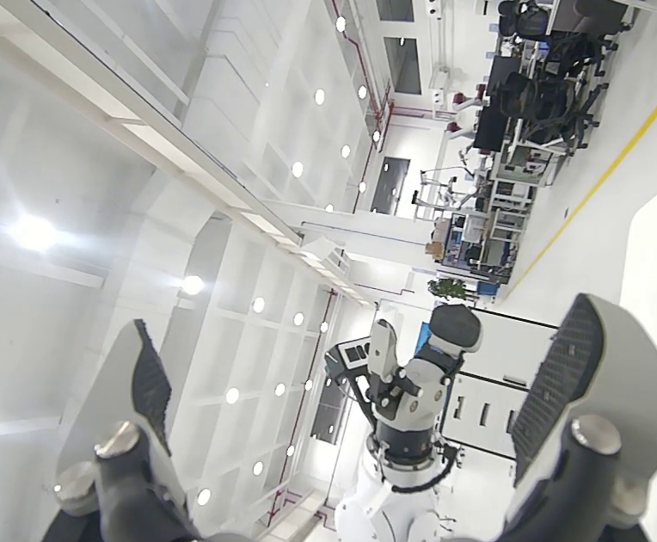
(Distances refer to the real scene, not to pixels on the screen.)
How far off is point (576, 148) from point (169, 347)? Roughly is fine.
5.2 m

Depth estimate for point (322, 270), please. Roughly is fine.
6.9 m

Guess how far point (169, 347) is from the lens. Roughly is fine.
5.1 m

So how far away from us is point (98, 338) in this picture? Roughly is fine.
4.1 m

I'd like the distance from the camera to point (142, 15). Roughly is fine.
4.2 m

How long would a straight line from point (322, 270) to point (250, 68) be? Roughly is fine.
3.2 m

